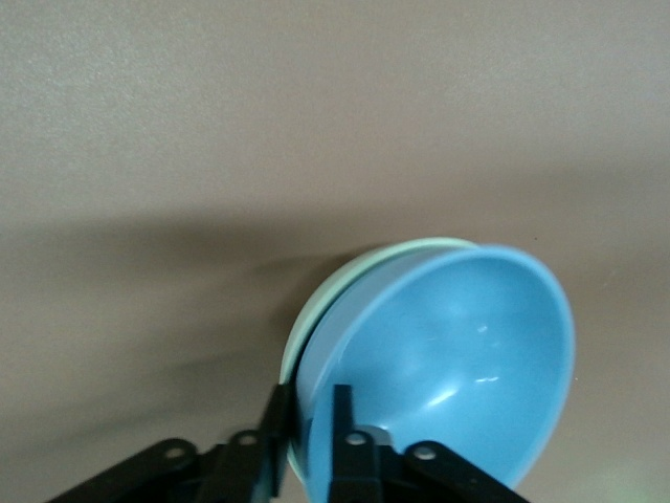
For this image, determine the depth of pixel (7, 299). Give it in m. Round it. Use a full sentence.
Pixel (7, 299) has a depth from the camera of 0.16 m.
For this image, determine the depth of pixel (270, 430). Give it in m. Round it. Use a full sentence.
Pixel (270, 430) has a depth from the camera of 0.13 m.
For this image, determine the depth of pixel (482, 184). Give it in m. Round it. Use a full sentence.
Pixel (482, 184) has a depth from the camera of 0.24 m.
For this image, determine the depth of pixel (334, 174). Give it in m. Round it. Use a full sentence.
Pixel (334, 174) has a depth from the camera of 0.20 m.
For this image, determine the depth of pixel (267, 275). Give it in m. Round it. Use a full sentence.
Pixel (267, 275) has a depth from the camera of 0.20 m.
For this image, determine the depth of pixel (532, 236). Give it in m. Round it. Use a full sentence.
Pixel (532, 236) has a depth from the camera of 0.26 m.
